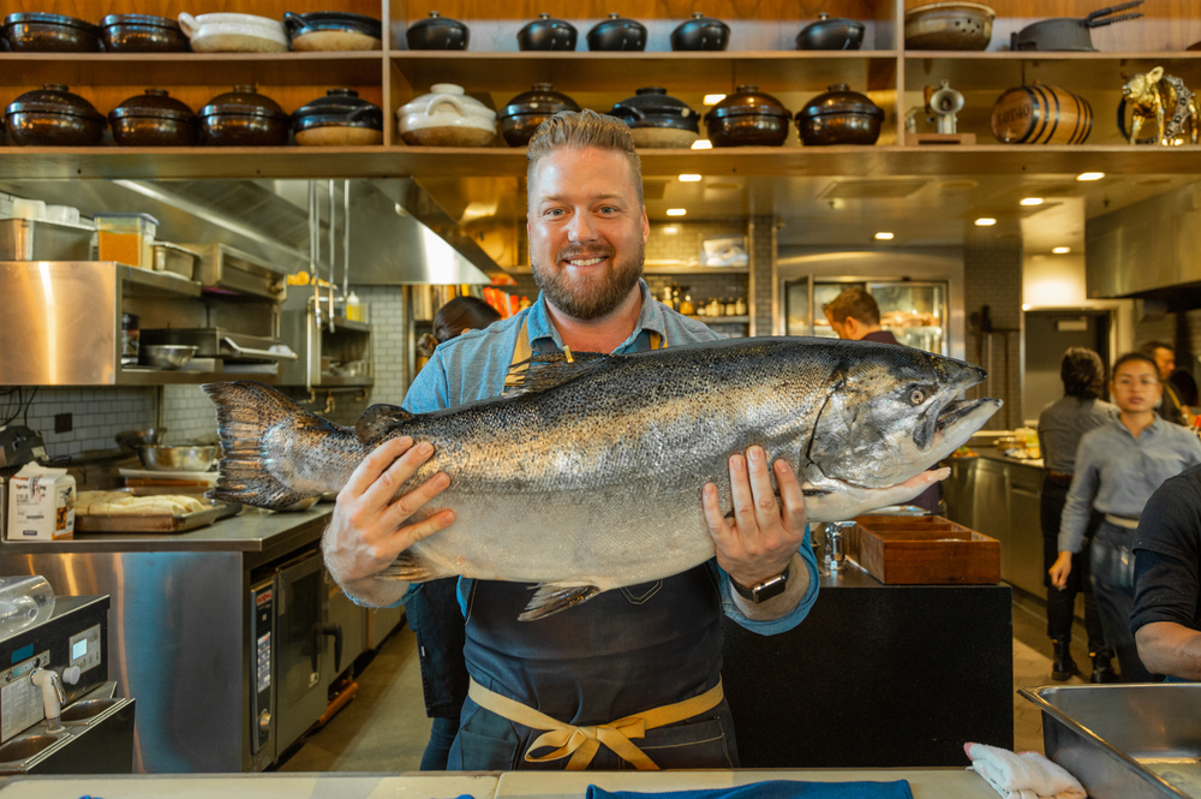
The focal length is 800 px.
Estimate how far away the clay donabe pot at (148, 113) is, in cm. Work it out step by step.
Endpoints: (108, 117), (196, 117)
True span ≈ 36.0 cm
Span in the image = 196 − 108 = 88 px
Depth = focal length × true span / span in the image = 800 × 36.0 / 88 = 327.3 cm
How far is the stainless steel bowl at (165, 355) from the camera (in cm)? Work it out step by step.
Endpoints: (139, 354), (195, 354)
True span ≈ 27.6 cm
Span in the image = 195 − 139 = 56 px
Depth = focal length × true span / span in the image = 800 × 27.6 / 56 = 394.3 cm
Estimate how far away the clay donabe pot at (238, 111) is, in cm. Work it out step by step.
Endpoints: (199, 116), (288, 116)
True span ≈ 36.5 cm
Span in the image = 288 − 199 = 89 px
Depth = focal length × true span / span in the image = 800 × 36.5 / 89 = 328.1 cm
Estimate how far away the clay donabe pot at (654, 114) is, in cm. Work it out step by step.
Endpoints: (609, 114), (699, 114)
True span ≈ 37.7 cm
Span in the image = 699 − 609 = 90 px
Depth = focal length × true span / span in the image = 800 × 37.7 / 90 = 335.1 cm
